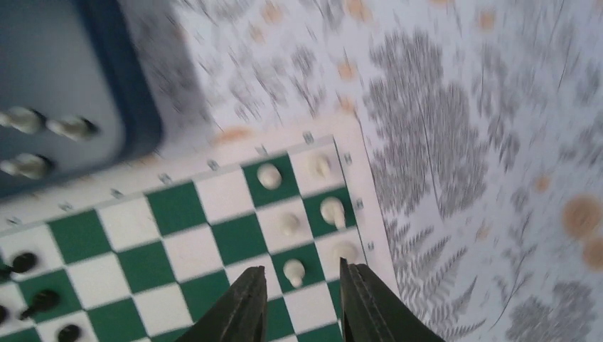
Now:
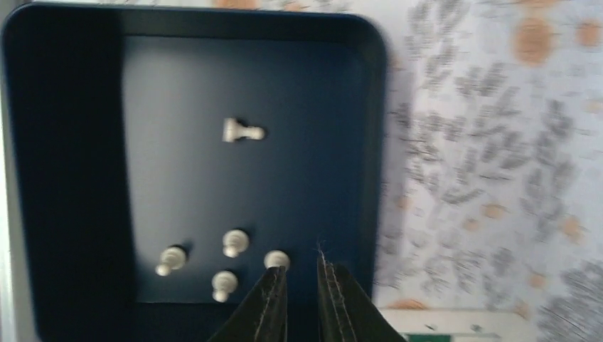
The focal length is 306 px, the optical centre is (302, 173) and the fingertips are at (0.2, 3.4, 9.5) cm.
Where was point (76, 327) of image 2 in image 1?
out of view
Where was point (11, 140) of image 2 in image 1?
out of view
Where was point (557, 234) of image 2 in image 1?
[346, 16]
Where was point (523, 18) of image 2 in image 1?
out of view
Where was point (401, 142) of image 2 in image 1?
out of view
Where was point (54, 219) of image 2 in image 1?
out of view
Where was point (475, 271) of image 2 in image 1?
[282, 81]
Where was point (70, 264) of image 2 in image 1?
out of view
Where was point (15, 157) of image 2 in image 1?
out of view
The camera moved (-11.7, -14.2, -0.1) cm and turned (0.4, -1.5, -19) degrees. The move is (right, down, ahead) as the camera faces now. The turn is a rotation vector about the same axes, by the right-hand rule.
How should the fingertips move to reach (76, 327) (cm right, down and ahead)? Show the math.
Same point in image 1: out of view, so can't triangulate
Estimated depth ≈ 18.0 cm
Right of the camera ≈ -13.5 cm
Down from the camera ≈ 9.1 cm
Offset = (right, down, depth) − fingertips = (-13.5, 9.1, 18.0) − (0.2, 3.4, 9.5) = (-13.7, 5.7, 8.5) cm
Would the fingertips close on that exact spot? no
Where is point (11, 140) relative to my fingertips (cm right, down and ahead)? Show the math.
Same point in image 1: out of view, so can't triangulate
Estimated depth ≈ 14.4 cm
Right of the camera ≈ -13.9 cm
Down from the camera ≈ -1.6 cm
Offset = (right, down, depth) − fingertips = (-13.9, -1.6, 14.4) − (0.2, 3.4, 9.5) = (-14.1, -5.0, 4.9) cm
Would the fingertips close on that exact spot? no
